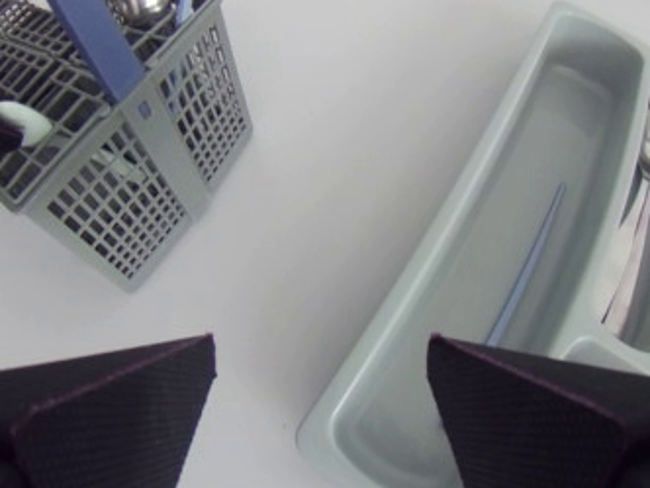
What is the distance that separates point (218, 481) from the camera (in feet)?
0.70

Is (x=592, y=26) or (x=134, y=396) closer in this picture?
(x=134, y=396)

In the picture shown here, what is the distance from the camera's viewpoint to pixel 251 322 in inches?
9.89

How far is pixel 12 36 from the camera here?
0.680ft

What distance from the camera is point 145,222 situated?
233 mm

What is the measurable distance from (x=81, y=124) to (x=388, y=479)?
0.21m

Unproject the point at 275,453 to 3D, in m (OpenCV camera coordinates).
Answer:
(-0.027, 0.113, 0.220)

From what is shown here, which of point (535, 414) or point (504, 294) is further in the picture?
point (504, 294)

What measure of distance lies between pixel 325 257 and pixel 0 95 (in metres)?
0.20

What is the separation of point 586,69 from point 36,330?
0.46m

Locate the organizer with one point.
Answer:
(365, 430)

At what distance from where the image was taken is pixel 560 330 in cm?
19.0

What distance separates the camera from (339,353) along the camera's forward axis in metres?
0.24

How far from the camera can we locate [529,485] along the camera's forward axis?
6.3 cm

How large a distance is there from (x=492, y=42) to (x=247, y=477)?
14.61 inches

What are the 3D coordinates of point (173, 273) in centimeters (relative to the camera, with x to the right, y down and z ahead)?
(-9.5, 1.9, 26.7)

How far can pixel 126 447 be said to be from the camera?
6.3 cm

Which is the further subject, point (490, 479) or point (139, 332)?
point (139, 332)
